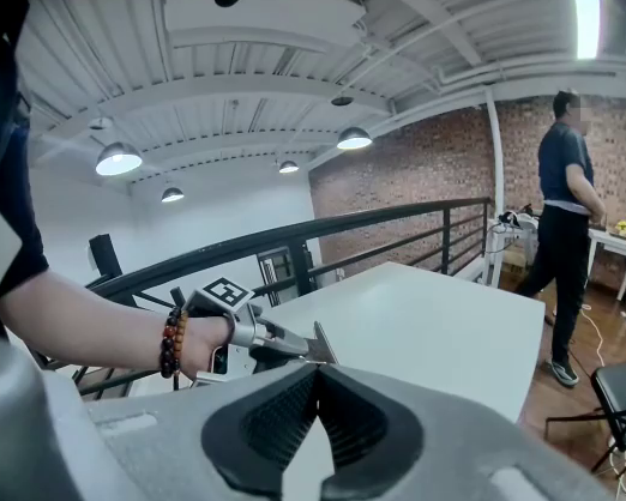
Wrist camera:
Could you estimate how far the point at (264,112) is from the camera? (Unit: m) 2.938 m
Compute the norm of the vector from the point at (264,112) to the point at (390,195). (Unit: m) 2.973 m
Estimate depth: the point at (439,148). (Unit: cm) 250.0 cm
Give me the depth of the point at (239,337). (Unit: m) 0.200 m
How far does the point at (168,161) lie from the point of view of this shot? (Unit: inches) 120.3 in
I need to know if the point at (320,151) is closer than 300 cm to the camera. no
